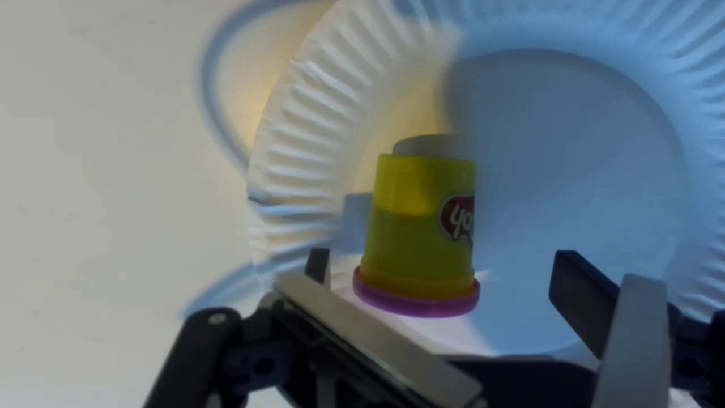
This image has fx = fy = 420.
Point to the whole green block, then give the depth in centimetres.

I don't see the whole green block anywhere in the frame.

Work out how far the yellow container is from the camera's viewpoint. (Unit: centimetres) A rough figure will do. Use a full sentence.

The camera is separated from the yellow container by 14 cm.

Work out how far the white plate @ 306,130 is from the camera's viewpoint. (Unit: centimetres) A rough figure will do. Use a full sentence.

The depth at the white plate @ 306,130 is 17 cm.

